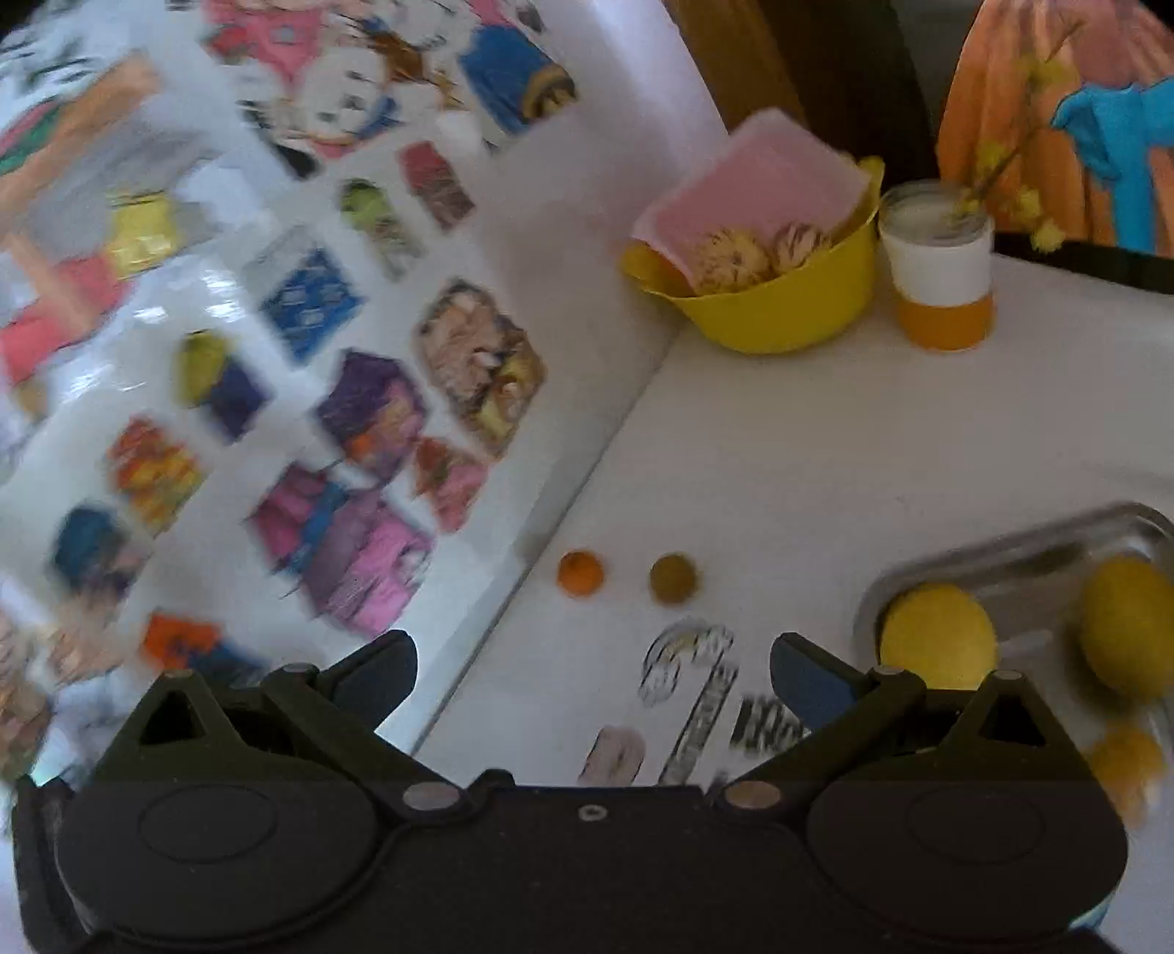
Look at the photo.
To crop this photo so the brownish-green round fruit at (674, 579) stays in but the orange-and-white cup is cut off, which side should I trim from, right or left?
right
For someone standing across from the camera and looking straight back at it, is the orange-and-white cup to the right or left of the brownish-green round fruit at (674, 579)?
left
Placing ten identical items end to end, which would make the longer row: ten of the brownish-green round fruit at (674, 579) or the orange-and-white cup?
the orange-and-white cup
